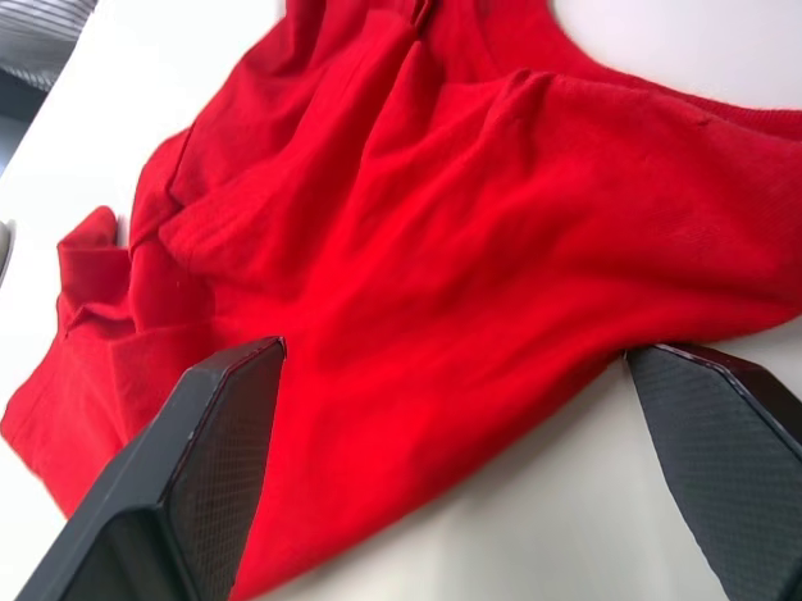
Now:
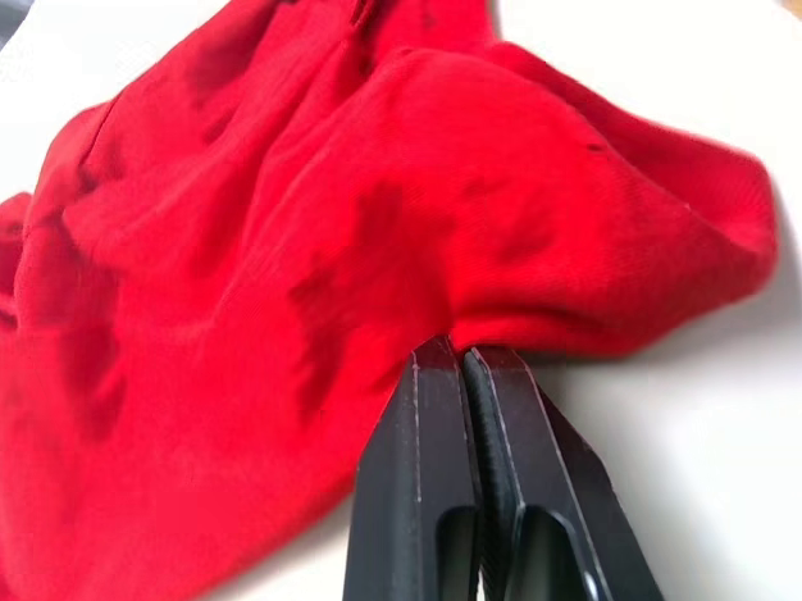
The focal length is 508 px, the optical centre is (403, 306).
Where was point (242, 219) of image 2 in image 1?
[327, 220]
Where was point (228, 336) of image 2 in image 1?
[333, 322]
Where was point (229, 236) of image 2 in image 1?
[317, 236]
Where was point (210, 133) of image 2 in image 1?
[281, 147]
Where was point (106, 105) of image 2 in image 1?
[181, 132]
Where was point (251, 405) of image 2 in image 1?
[363, 379]
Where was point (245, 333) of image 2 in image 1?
[349, 318]
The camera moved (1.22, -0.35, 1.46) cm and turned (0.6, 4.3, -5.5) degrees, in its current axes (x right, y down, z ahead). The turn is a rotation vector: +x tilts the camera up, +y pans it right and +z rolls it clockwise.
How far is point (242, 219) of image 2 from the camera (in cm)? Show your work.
Same point in image 1: (327, 220)
Lens distortion: small
Corrected for the turn = (327, 220) rotated by (-0.6, -4.3, 5.5) degrees = (296, 216)
Shift in x = 296 - 242 = 54 px
Pixels from centre = 296 - 403 = -107 px
Depth = (focal length · move right - pixels from centre · move ahead) / shift = (508 · 1.22 - (-107) · 1.46) / 54 = (619.76 - (-156.22)) / 54 = 775.98 / 54 = 14.4 cm
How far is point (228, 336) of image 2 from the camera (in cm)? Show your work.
Same point in image 1: (333, 322)
Lens distortion: small
Corrected for the turn = (333, 322) rotated by (-0.6, -4.3, 5.5) degrees = (292, 319)
Shift in x = 292 - 228 = 64 px
Pixels from centre = 292 - 403 = -111 px
Depth = (focal length · move right - pixels from centre · move ahead) / shift = (508 · 1.22 - (-111) · 1.46) / 64 = (619.76 - (-162.06)) / 64 = 781.82 / 64 = 12.2 cm
